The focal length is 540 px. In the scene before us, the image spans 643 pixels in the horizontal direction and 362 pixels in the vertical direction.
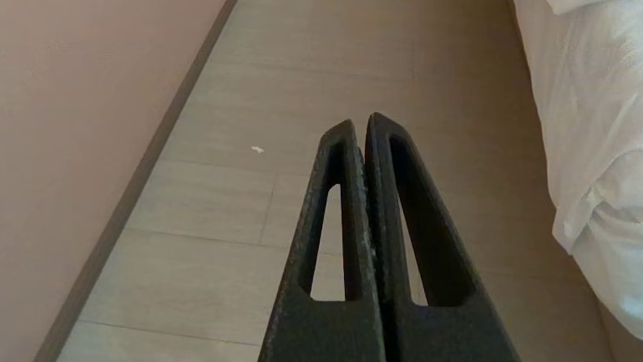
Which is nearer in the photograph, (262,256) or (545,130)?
(545,130)

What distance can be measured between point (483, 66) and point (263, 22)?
23.55 inches

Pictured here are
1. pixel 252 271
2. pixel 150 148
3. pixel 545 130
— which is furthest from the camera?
pixel 150 148

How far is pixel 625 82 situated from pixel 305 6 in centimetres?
115.6

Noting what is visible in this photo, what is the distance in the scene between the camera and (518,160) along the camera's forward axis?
1163 millimetres

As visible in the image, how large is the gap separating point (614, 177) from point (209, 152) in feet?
2.658

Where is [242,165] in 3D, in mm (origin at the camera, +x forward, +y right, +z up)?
(1118, -161, 33)

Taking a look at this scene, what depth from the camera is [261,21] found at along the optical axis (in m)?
1.482

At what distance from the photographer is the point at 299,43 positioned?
142.2 centimetres

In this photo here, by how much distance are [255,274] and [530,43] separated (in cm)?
58.0

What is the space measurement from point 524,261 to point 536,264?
21 millimetres

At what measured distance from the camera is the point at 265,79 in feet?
4.305

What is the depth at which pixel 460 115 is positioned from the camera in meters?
1.251

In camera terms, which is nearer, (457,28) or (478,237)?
(478,237)

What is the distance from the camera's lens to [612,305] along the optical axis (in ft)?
1.879

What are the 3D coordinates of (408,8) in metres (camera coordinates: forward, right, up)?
(1.561, 0.256, 0.501)

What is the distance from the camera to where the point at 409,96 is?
1289 millimetres

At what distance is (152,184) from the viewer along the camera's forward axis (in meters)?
1.071

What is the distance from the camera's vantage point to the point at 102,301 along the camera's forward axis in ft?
2.954

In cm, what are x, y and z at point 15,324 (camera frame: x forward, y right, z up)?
(72.4, -40.9, -19.2)

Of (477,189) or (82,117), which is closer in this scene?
(82,117)

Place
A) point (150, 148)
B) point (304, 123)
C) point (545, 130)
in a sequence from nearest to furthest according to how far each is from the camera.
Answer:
point (545, 130), point (150, 148), point (304, 123)

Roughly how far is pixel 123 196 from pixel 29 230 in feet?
0.879
